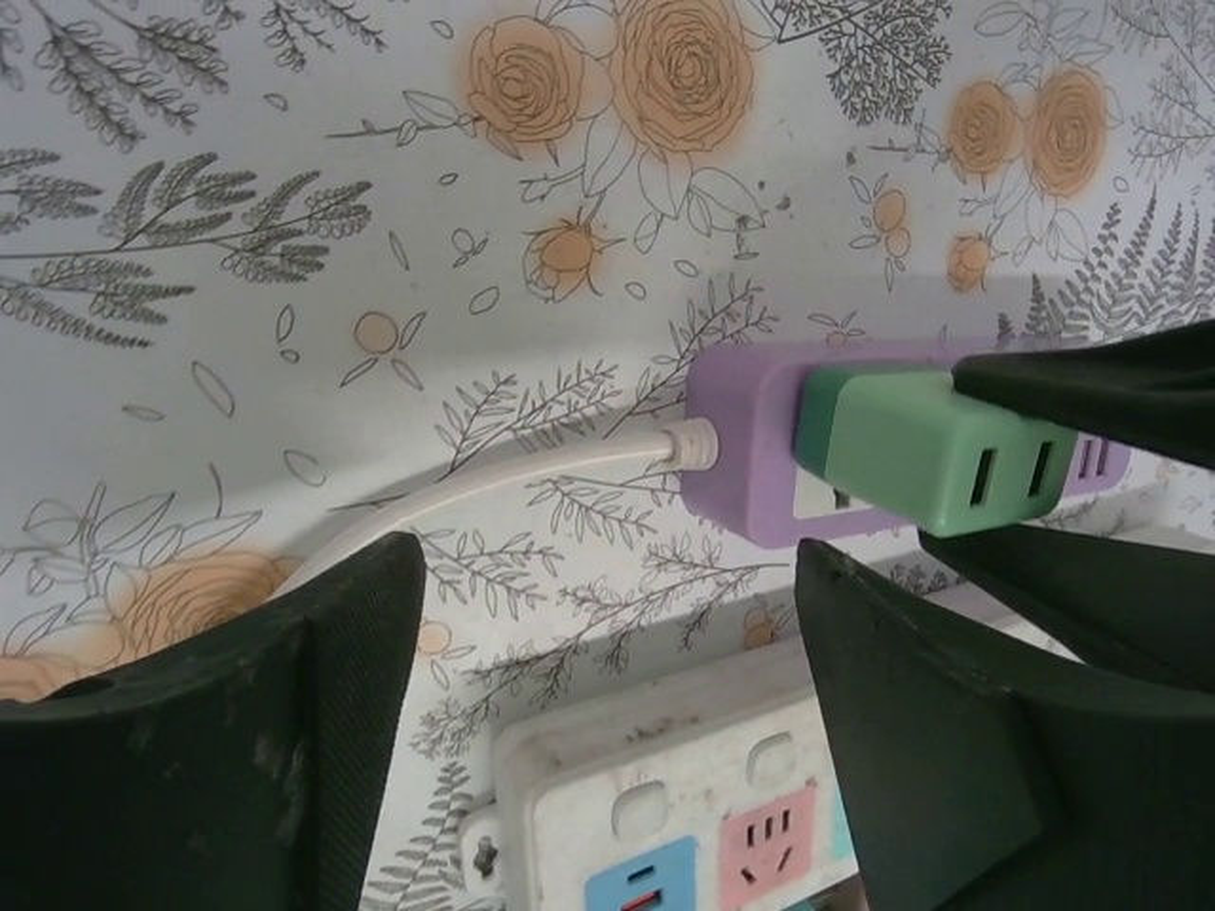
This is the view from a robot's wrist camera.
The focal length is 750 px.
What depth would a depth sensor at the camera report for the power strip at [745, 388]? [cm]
18.1 centimeters
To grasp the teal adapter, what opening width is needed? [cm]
2.8 centimeters
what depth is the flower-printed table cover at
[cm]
15.8 centimeters
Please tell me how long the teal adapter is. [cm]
5.9 centimeters
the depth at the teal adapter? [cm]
14.3 centimeters
